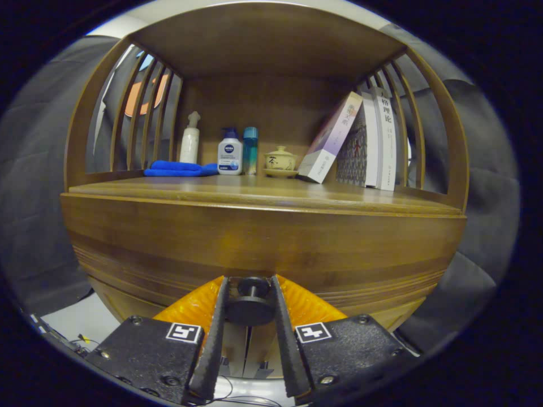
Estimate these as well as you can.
### Which is the closer of the two, the folded blue cloth @ [180, 168] or the dark round knob @ [252, 302]?
dark round knob

### Judging from the image, how far is the dark round knob @ [252, 302] from the white pump bottle @ [190, 141]? (Unit: cm)
44.0

### What's the z-distance of the white lotion bottle @ [229, 154] from the camera? (Unit: cm)
41.5

### Along the viewing direction, how far away is the small lidded cup @ [280, 161]? (Unit: cm)
38.9

